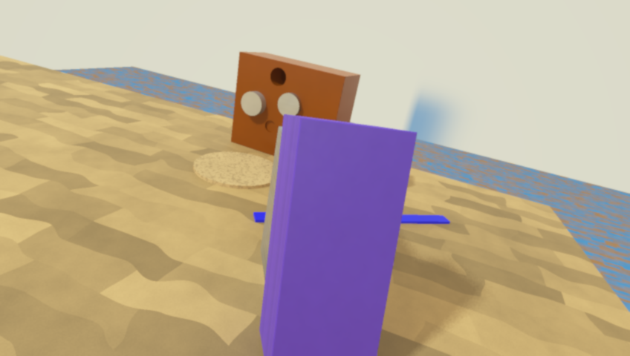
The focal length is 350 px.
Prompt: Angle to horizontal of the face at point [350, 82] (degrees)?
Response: 90

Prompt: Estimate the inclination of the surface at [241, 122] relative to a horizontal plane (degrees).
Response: 90

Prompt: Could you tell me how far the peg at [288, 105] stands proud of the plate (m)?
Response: 0.007

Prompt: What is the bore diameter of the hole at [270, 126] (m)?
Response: 0.016

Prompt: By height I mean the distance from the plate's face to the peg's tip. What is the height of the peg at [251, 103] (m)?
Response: 0.012

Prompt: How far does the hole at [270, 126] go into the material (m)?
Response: 0.003

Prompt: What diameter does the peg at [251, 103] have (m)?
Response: 0.032

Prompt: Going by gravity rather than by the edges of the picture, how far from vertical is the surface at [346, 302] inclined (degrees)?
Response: 13

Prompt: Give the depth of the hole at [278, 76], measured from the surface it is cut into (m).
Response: 0.030

